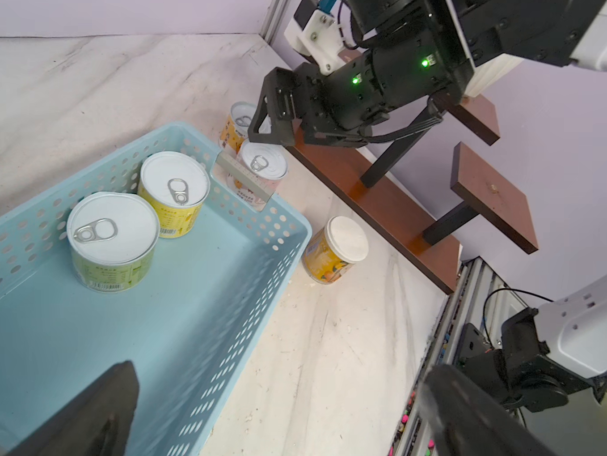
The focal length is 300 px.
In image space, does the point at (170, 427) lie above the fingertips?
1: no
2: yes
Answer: 1
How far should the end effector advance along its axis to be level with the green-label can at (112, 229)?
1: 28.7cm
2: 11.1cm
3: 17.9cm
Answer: 3
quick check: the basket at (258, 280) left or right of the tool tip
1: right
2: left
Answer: 2
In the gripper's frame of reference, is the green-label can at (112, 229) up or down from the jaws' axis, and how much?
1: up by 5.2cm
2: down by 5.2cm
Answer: 2
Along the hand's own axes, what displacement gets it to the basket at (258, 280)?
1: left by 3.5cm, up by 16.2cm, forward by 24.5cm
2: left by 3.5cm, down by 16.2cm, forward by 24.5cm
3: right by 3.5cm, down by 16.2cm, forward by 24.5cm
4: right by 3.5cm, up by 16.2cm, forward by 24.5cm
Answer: 2
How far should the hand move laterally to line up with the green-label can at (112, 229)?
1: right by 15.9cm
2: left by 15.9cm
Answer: 2
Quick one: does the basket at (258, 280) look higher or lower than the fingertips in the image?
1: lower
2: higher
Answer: 2
